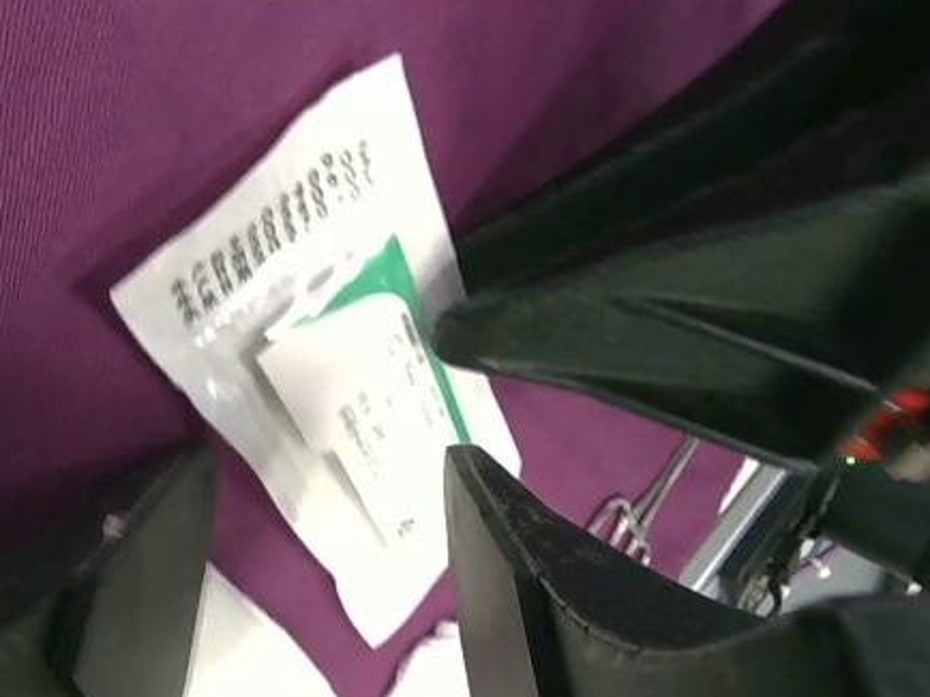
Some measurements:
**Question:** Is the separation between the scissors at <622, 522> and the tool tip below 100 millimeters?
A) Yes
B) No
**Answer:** B

